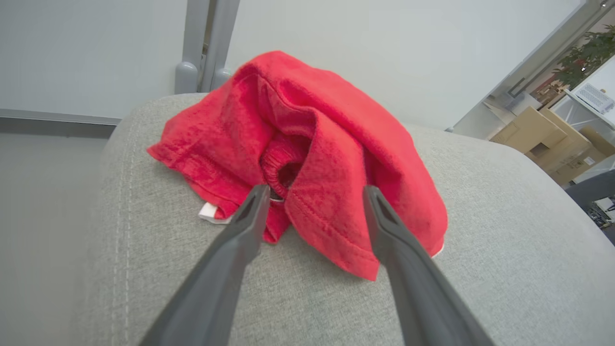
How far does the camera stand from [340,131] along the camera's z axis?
11.8cm

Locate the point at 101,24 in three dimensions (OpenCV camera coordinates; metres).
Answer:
(-0.349, -0.276, 0.373)

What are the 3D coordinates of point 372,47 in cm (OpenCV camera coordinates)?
(15.1, -34.5, 56.9)

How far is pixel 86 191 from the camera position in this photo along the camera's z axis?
46.5cm

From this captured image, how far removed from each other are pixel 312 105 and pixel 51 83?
0.58 metres

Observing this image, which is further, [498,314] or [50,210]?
[50,210]

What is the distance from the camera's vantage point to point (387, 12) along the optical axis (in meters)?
0.51

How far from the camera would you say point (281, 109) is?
0.12m

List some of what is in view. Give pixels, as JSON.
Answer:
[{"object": "seat", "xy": [480, 249]}, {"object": "white tag", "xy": [210, 212]}]

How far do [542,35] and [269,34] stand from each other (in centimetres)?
83.6

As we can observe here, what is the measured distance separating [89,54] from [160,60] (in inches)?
4.51

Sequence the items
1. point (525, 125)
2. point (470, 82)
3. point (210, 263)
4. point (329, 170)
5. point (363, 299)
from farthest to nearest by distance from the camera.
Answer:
point (525, 125)
point (470, 82)
point (363, 299)
point (329, 170)
point (210, 263)

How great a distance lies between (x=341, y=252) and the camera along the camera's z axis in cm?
13.8

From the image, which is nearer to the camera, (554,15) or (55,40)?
(55,40)

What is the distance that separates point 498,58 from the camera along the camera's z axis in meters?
0.71

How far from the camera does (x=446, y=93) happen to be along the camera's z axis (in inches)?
30.29

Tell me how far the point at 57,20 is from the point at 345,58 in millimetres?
545

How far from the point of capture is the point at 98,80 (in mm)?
434
